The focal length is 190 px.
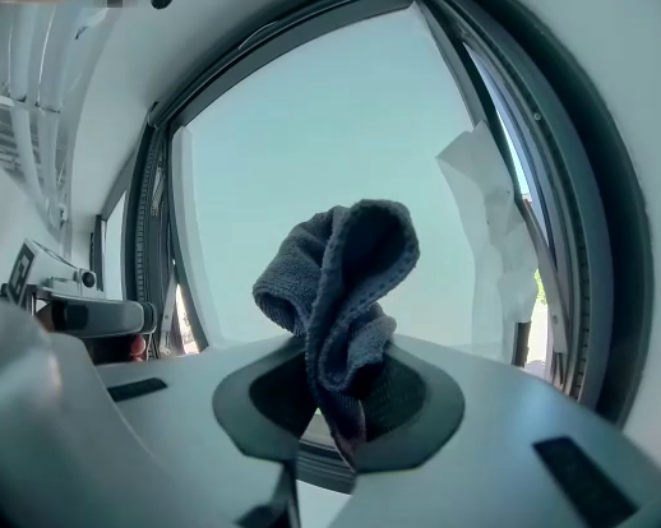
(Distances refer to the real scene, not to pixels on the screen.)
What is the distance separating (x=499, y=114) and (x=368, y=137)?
214 mm

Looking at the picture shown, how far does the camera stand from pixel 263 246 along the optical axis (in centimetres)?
41.7

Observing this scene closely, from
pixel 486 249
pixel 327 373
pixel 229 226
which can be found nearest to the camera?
pixel 327 373

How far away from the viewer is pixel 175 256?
19.62 inches

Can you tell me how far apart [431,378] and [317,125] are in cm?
41.0

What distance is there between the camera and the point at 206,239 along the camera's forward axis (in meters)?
0.494

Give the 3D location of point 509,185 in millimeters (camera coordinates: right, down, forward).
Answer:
(208, -86, 157)

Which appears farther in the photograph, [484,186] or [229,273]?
[229,273]

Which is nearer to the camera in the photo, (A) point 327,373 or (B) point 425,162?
(A) point 327,373

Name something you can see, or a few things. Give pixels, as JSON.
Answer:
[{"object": "cloth", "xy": [340, 278]}]

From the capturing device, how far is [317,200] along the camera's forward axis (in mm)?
349

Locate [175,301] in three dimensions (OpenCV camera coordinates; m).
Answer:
(-0.490, 0.131, 0.532)

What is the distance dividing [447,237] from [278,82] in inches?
19.42

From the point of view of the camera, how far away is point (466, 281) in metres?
0.265

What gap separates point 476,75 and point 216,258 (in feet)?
2.196

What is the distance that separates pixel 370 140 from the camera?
11.35 inches

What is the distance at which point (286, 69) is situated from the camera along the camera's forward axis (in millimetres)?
313

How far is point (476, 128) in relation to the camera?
185 mm
